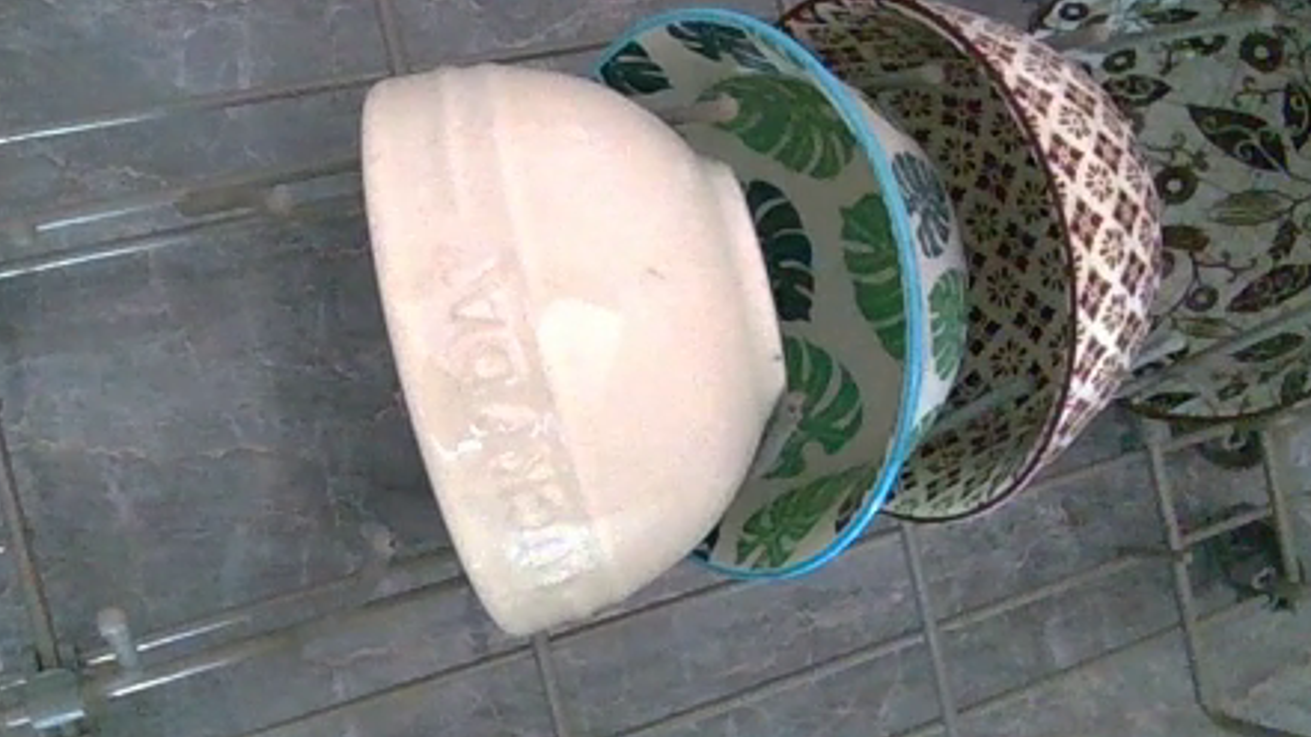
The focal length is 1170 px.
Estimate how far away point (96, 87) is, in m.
0.293
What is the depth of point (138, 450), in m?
0.291
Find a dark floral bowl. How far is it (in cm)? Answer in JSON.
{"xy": [1241, 153], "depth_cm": 31.2}
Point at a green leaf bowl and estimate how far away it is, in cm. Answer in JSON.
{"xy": [827, 271], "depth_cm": 27.8}
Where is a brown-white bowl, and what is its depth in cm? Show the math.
Location: (1036, 215)
Edges: (948, 5), (1046, 465)
Span in the image = √((1046 - 948)² + (465 - 5)²) = 470 px
Actual span ≈ 9.0 cm
Depth = focal length × actual span / span in the image = 1170 × 9.0 / 470 = 22.4 cm
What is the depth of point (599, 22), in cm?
33.5
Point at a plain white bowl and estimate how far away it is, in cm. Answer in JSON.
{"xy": [578, 378], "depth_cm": 18.7}
